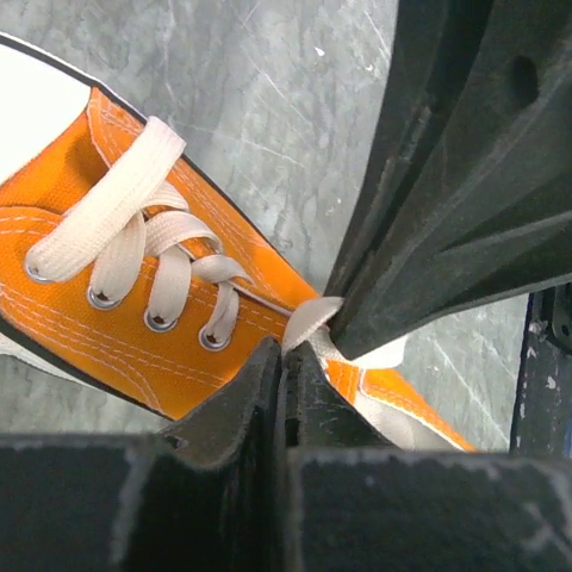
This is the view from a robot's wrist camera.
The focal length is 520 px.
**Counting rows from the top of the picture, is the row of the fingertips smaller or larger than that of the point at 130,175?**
The row number is larger for the fingertips.

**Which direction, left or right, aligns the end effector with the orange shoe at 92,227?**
That's left.

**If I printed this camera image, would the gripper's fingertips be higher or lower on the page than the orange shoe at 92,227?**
In the camera image, the gripper's fingertips appear lower than the orange shoe at 92,227.

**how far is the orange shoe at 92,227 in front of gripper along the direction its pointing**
Approx. 1.1 cm.

